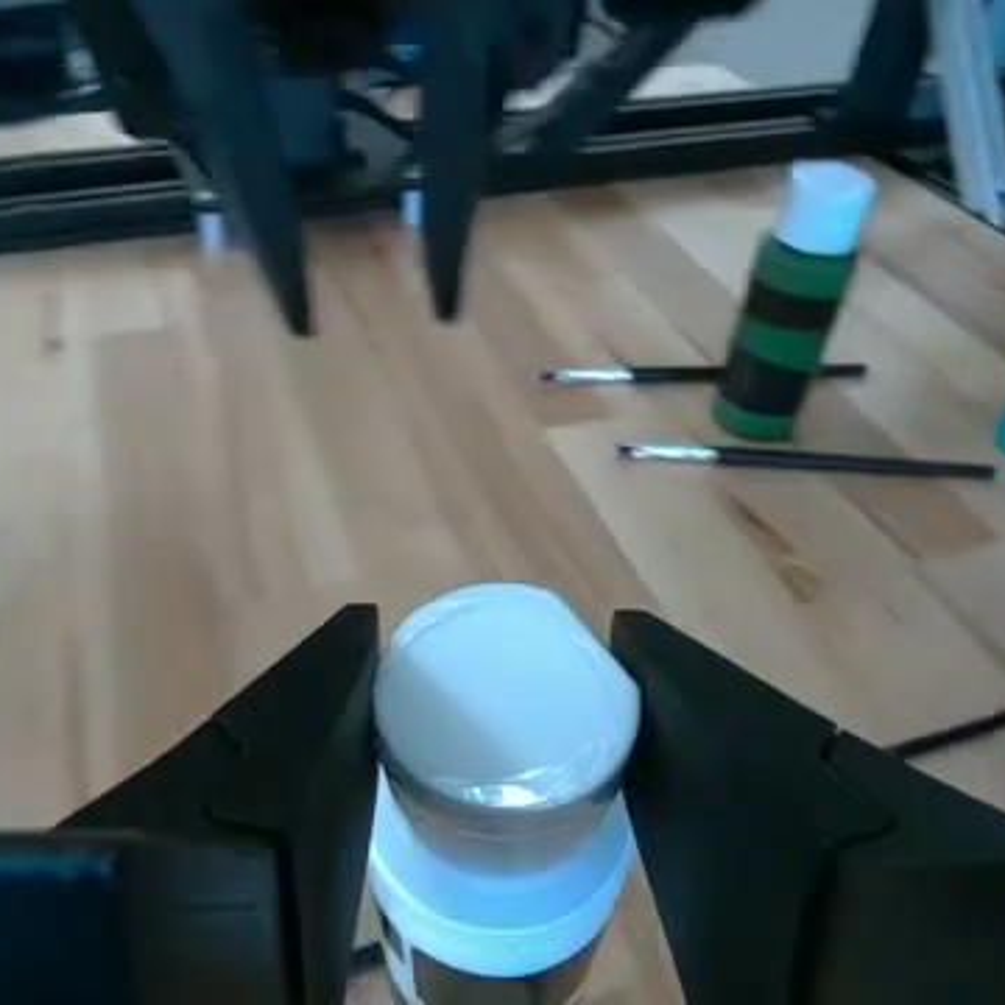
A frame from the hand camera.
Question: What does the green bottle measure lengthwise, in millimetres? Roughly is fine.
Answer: Lengthwise, the green bottle comes in at around 101 mm.

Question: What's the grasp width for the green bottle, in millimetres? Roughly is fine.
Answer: The green bottle is approximately 31 mm in width.

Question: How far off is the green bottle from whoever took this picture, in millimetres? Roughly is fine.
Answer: The green bottle sits 301 mm from the camera.

